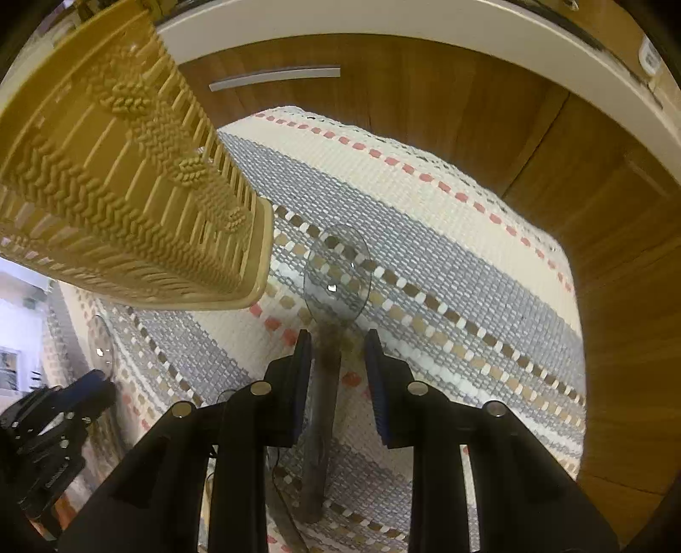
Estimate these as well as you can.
sensor-to-point (332, 342) distance:
13.3 centimeters
larger camera distance point (207, 228) or the metal handle located at (277, 76):
the metal handle located at (277, 76)
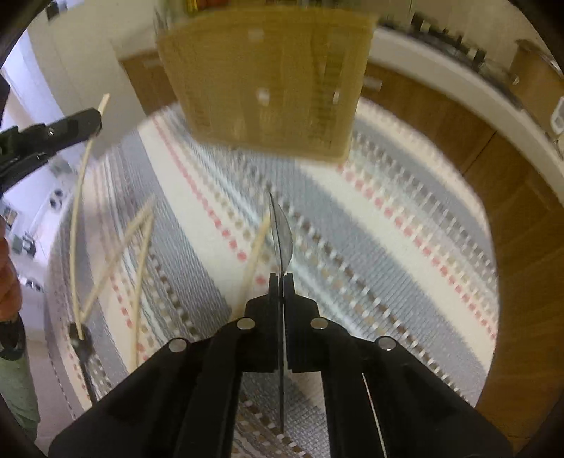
sensor-to-metal spoon located at (281, 233) distance:
17.8 centimeters
larger camera distance point (158, 84) or the basket located at (268, 81):
point (158, 84)
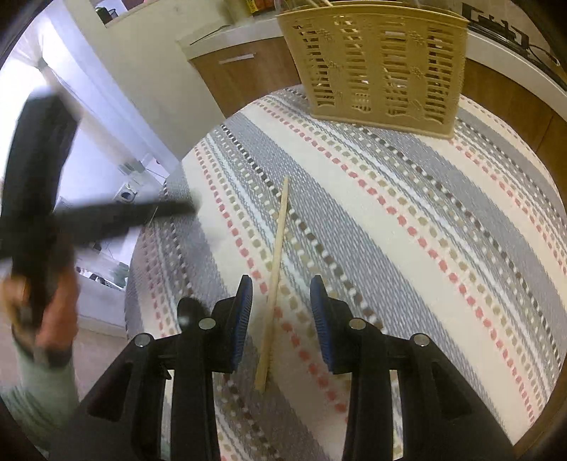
sensor-to-beige slotted utensil basket located at (376, 60) distance:
14.5 centimeters
larger camera distance point (314, 382) or the striped tablecloth located at (408, 220):
the striped tablecloth located at (408, 220)
